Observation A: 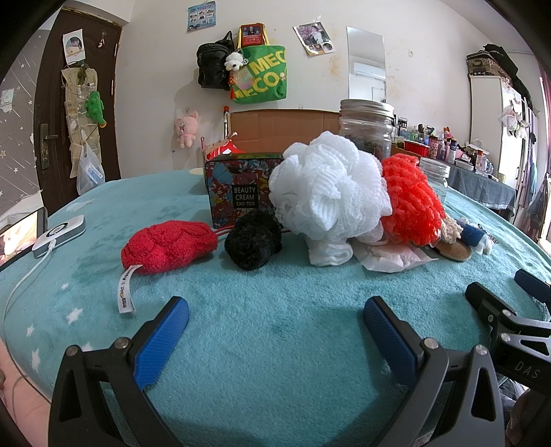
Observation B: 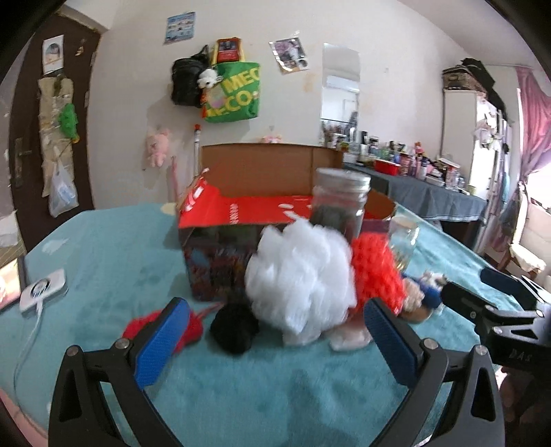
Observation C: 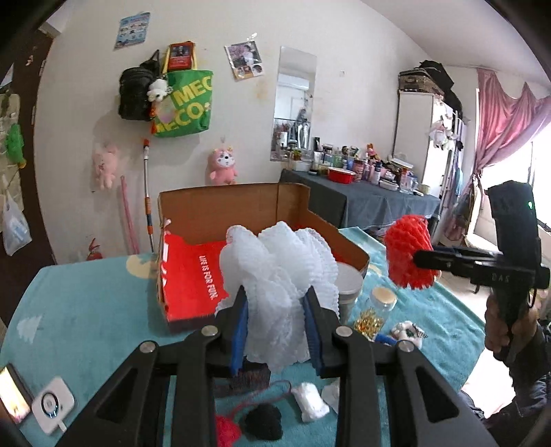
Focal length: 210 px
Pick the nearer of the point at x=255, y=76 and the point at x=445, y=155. The point at x=255, y=76 sits closer.
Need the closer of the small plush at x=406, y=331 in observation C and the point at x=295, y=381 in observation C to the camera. The point at x=295, y=381 in observation C is the nearer one.
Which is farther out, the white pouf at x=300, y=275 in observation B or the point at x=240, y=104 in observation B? I think the point at x=240, y=104 in observation B.
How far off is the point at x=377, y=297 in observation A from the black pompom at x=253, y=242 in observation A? Roughly 8.3 centimetres.
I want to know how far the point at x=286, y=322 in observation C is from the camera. Depth: 10.4 centimetres.
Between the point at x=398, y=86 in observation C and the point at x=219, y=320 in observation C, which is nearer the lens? The point at x=219, y=320 in observation C is nearer the lens.
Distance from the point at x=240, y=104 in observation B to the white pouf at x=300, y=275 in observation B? Just about 117.3 centimetres.
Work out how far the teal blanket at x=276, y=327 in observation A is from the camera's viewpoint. Estimated at 10.2 centimetres.
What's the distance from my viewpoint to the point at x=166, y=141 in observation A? 125.8 centimetres from the camera.
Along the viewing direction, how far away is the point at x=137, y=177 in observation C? Roughly 106.1 centimetres.
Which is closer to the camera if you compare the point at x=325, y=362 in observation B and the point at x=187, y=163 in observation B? The point at x=325, y=362 in observation B is the nearer one.
